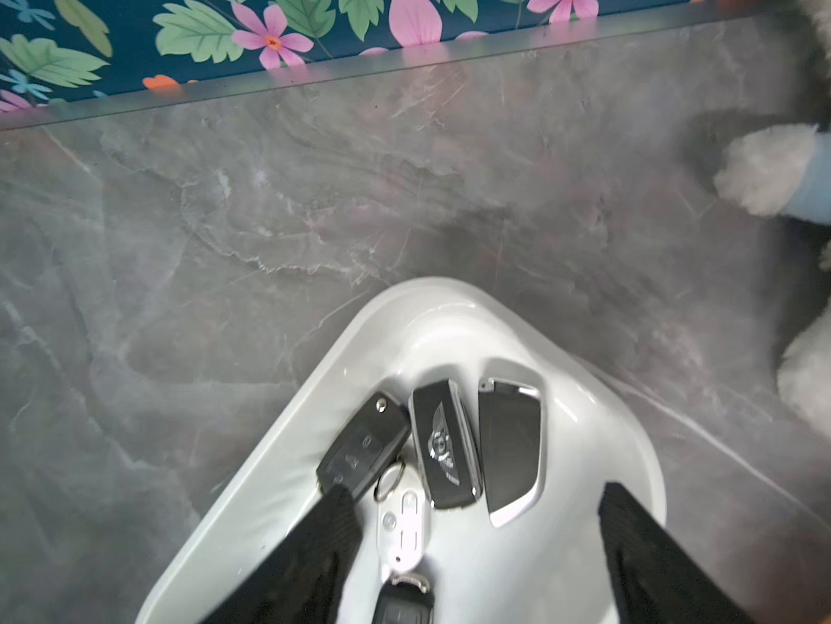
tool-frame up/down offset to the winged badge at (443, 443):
down: 2.6 inches
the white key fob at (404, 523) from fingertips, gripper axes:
left: 1.4 inches, down: 4.3 inches and forward: 2.6 inches
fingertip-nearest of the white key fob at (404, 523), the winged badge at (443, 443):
winged badge
